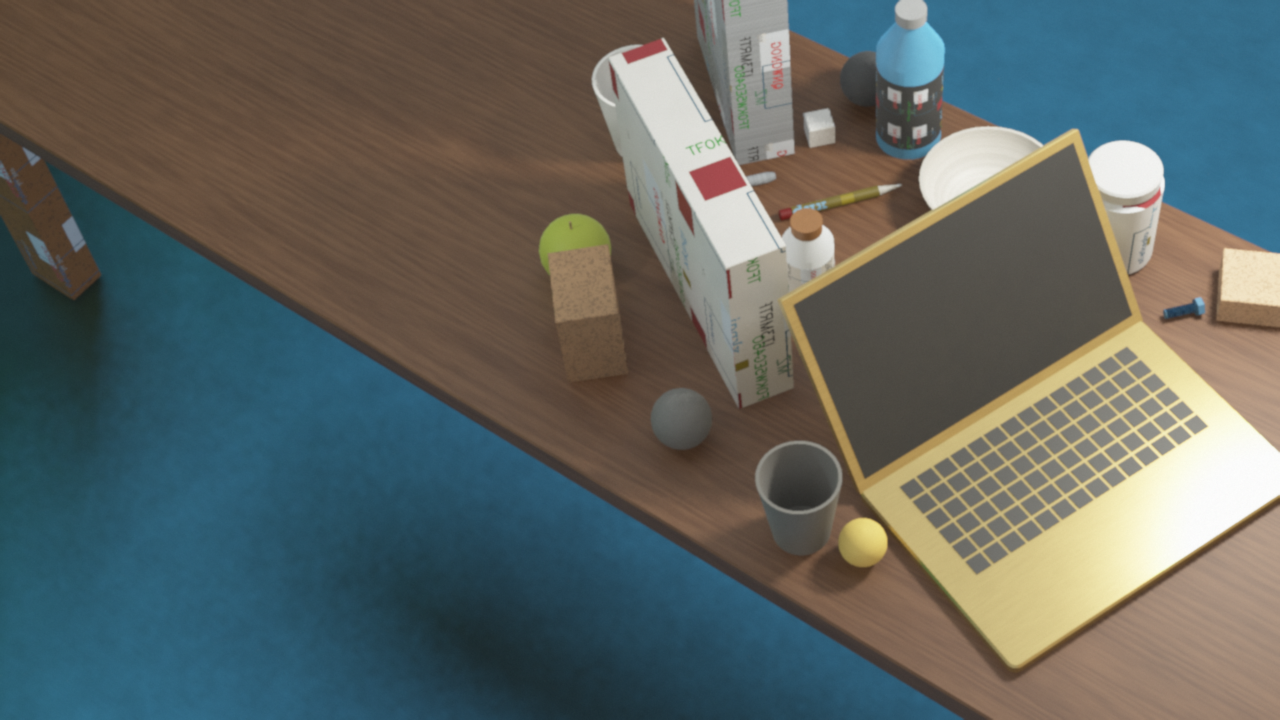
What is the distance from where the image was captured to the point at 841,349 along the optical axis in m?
1.77

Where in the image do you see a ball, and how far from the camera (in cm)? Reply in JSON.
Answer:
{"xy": [860, 78], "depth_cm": 206.0}

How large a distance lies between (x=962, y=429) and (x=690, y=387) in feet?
0.85

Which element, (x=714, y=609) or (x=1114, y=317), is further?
(x=714, y=609)

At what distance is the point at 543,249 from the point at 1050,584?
1.921ft

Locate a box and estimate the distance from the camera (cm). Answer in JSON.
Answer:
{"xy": [703, 222], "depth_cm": 175.3}

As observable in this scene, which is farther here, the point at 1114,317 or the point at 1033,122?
the point at 1033,122

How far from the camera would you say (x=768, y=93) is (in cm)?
199.4

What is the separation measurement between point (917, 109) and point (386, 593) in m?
1.06

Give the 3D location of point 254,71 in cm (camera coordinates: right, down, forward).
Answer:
(-42.4, -31.7, 221.7)

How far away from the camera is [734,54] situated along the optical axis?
1.94 meters

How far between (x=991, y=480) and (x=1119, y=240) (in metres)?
0.27

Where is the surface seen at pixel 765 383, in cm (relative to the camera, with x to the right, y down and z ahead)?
(11.7, 2.2, 187.8)

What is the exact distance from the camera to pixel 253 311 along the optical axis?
116.67 inches

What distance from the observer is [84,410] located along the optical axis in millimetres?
2886

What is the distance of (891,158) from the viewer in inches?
81.00

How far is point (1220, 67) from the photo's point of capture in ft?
10.06

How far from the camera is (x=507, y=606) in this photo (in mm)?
2633
